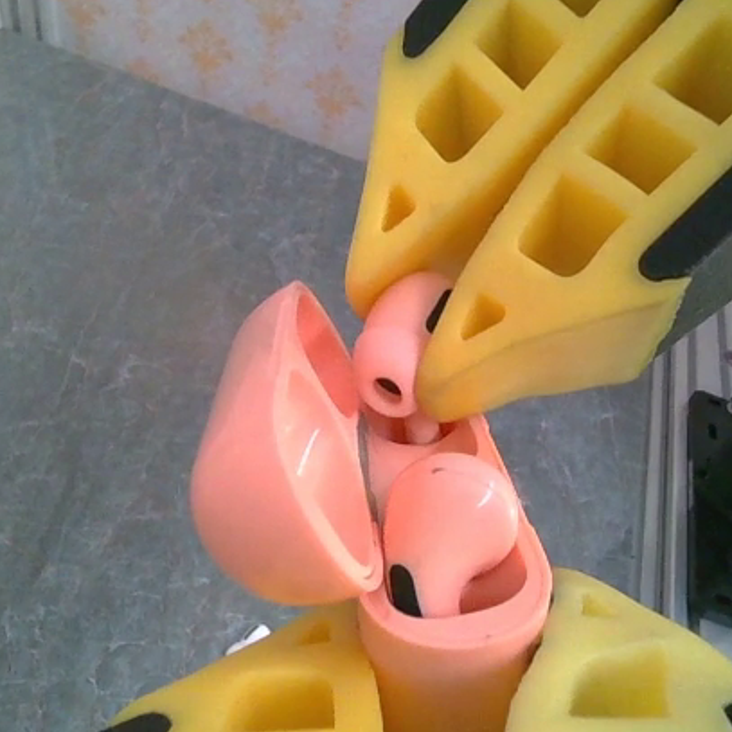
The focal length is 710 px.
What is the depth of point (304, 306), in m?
0.093
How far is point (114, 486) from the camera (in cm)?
37.5
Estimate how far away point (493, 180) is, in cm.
9.4
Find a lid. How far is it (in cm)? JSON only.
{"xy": [279, 506], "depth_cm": 6.1}
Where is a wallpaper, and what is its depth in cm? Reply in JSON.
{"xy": [268, 24], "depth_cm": 69.1}
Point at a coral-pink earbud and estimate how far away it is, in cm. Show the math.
Position in the image: (452, 506)
Edge pixels: (451, 454), (451, 614)
Span in the image = 614 - 454 = 160 px
Physical span ≈ 1.7 cm
Distance = focal length · physical span / span in the image = 710 · 1.7 / 160 = 7.5 cm
